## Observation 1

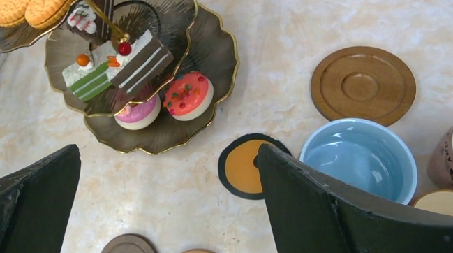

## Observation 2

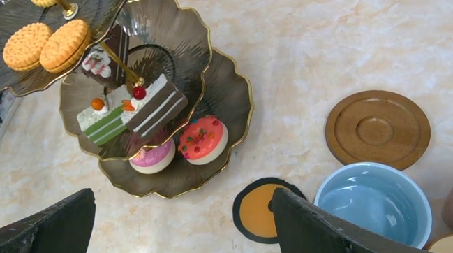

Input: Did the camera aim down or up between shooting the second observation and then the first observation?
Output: down
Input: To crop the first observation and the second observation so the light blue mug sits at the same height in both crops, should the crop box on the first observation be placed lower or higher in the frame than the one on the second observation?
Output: higher
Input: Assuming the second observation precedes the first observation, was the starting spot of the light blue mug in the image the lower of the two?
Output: yes
